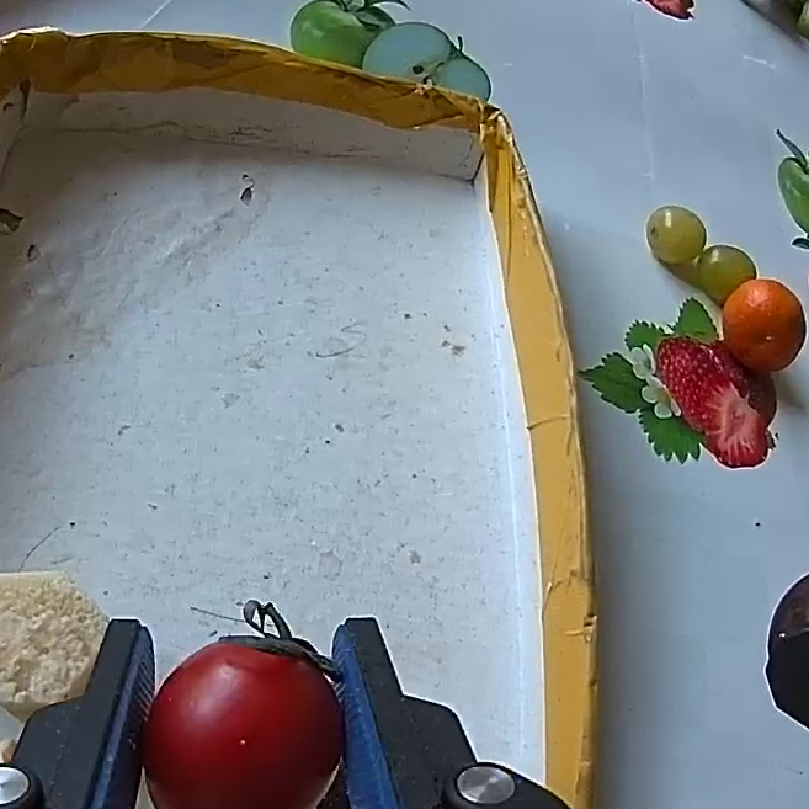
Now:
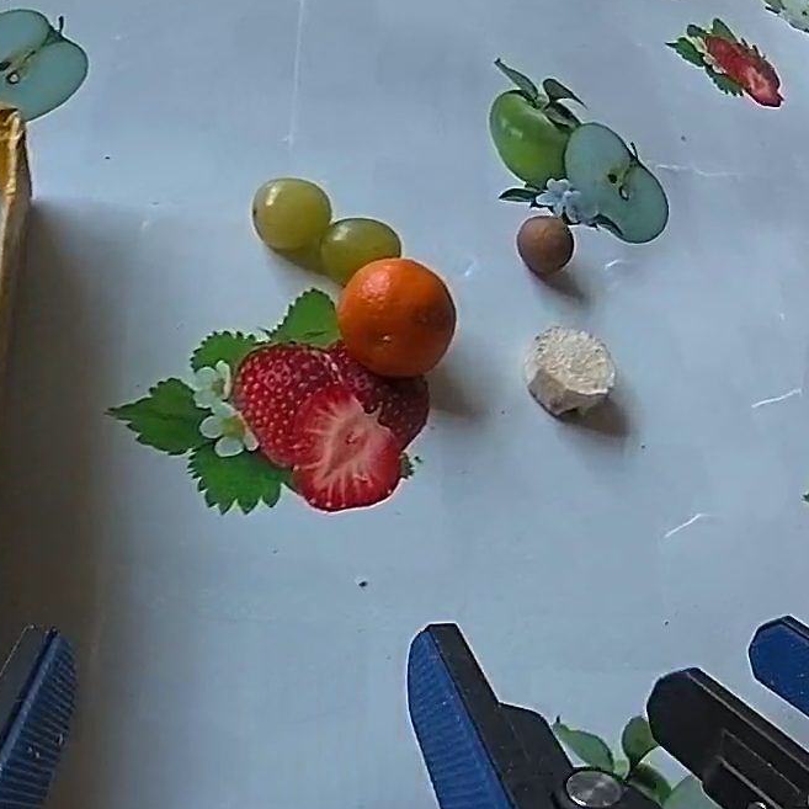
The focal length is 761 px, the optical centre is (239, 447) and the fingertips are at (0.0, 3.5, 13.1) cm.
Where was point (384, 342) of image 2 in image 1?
[766, 341]
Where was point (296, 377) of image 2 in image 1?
[694, 364]
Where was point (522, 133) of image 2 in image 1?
[800, 193]
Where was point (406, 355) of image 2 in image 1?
[778, 354]
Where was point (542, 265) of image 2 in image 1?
out of view
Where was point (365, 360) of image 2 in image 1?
[742, 355]
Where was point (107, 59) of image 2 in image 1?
[504, 81]
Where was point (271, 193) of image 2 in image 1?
[667, 217]
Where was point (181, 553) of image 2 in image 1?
[644, 491]
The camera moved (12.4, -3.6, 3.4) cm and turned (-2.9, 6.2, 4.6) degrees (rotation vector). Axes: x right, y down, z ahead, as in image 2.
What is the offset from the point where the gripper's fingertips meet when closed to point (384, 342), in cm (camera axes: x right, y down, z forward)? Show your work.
Match in image 1: (766, 341)
Lens distortion: too large to triangulate
Depth by eye: about 21.4 cm
Right of the camera = (x - centre x) * depth / focal length = (384 - 239) * 21.4 / 761 = 4.1 cm
Down from the camera = (y - centre y) * depth / focal length = (342 - 447) * 21.4 / 761 = -3.0 cm
From the fingertips = (right, down, depth) - fingertips = (4.1, -3.0, 21.4) - (0.0, 3.5, 13.1) = (4.1, -6.5, 8.3) cm
Would closing now pinch that exact spot? no
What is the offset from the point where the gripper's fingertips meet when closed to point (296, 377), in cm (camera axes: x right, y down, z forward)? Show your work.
Match in image 1: (694, 364)
Lens distortion: too large to triangulate
Depth by eye: about 23.1 cm
Right of the camera = (x - centre x) * depth / focal length = (296 - 239) * 23.1 / 761 = 1.7 cm
Down from the camera = (y - centre y) * depth / focal length = (377 - 447) * 23.1 / 761 = -2.1 cm
From the fingertips = (right, down, depth) - fingertips = (1.7, -2.1, 23.1) - (0.0, 3.5, 13.1) = (1.7, -5.6, 10.0) cm
Would closing now pinch that exact spot? no
